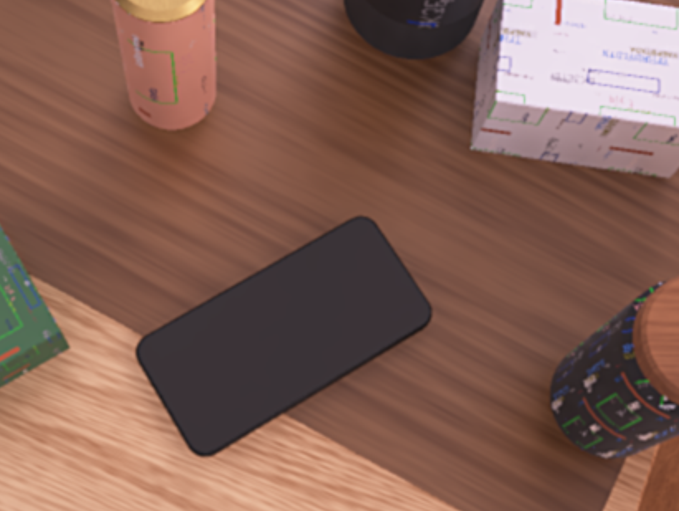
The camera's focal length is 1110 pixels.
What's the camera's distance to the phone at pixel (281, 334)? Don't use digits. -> sixty-three centimetres
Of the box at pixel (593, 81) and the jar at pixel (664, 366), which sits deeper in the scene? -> the box
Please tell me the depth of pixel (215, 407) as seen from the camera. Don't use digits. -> sixty-two centimetres
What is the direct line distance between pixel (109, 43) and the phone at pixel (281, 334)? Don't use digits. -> twenty-two centimetres
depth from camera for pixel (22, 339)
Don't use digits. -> fifty-nine centimetres
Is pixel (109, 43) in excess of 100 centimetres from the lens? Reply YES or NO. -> NO
